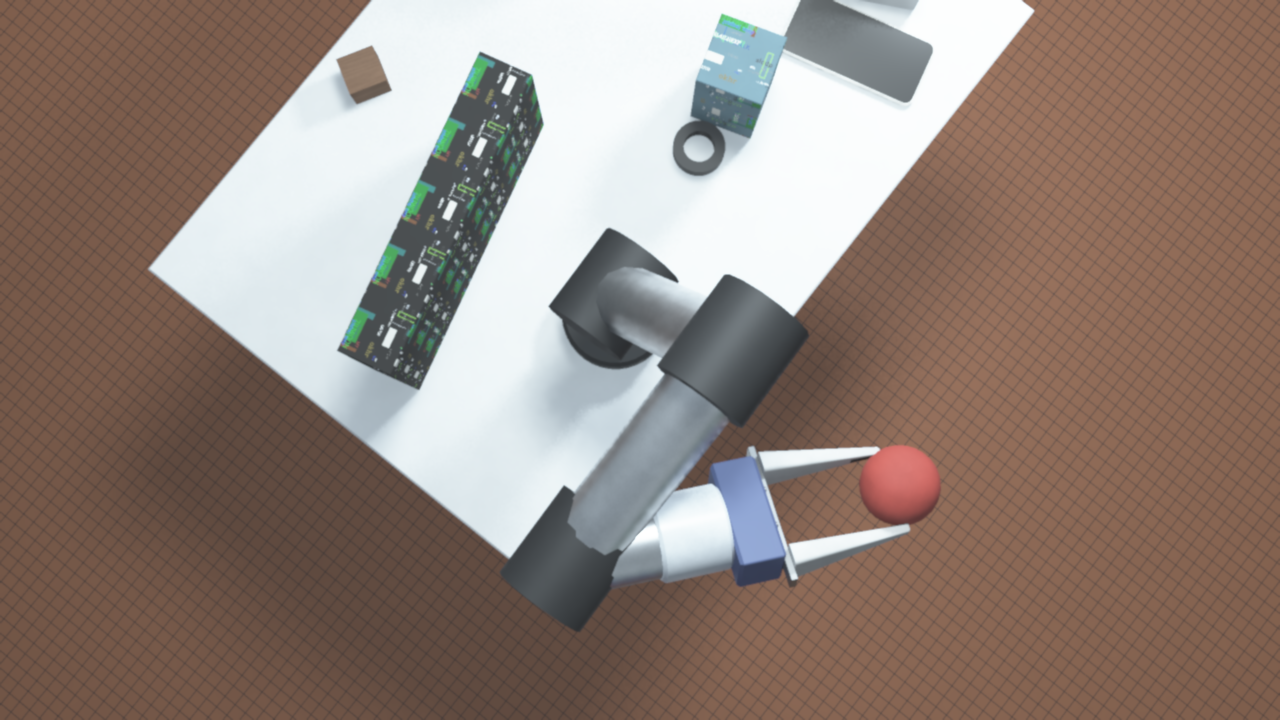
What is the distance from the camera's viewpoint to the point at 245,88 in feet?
7.453

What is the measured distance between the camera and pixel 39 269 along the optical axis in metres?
2.245

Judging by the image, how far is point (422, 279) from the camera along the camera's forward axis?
1365 mm

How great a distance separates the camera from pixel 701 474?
222.0 cm

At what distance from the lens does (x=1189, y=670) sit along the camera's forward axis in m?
2.197

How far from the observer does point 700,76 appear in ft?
4.711

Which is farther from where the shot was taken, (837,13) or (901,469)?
(837,13)

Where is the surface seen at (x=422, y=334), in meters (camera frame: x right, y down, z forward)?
(-0.205, -0.024, 1.421)

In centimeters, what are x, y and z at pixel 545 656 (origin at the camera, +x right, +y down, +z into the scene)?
(-13.7, 43.1, 219.5)

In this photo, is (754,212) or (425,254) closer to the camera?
(425,254)

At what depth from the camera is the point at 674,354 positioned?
1165 millimetres

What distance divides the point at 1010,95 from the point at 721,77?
97.7cm

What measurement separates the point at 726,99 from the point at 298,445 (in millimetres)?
1033

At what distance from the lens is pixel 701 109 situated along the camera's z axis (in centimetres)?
152.8

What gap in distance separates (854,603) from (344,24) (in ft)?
3.782

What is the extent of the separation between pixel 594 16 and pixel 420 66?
7.45 inches

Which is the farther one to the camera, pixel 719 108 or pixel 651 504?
pixel 719 108

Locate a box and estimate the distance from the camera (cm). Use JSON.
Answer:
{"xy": [446, 223], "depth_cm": 136.9}
